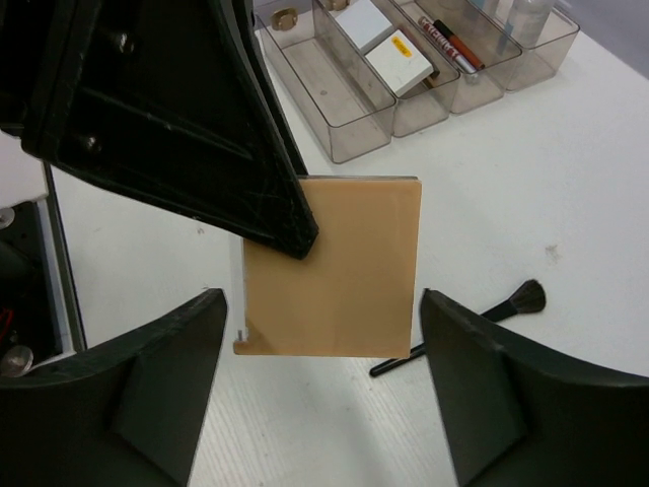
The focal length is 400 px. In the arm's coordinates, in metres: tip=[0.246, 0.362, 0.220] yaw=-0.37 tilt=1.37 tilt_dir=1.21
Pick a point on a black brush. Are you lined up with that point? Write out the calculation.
Black brush: pixel (528, 299)
Where the gripper would land, going straight down: (321, 298)
Gap right in the picture ≈ 0.171 m
Gap up in the picture ≈ 0.074 m
Picture right, in the arm's axes = (cos(yaw), sin(yaw)) = (cos(-0.37), sin(-0.37)) = (0.932, -0.362)
Picture up, in the arm's axes = (-sin(yaw), cos(yaw)) = (0.362, 0.932)
Move = gap right × picture right + gap up × picture up = 0.171 × (0.932, -0.362) + 0.074 × (0.362, 0.932) = (0.186, 0.007) m
Target = tip + move = (0.246, 0.362) + (0.186, 0.007) = (0.432, 0.369) m
Length of the move = √(0.186² + 0.007²) = 0.186 m
Lined up (within 0.02 m)? 0.186 ≥ 0.02, so no
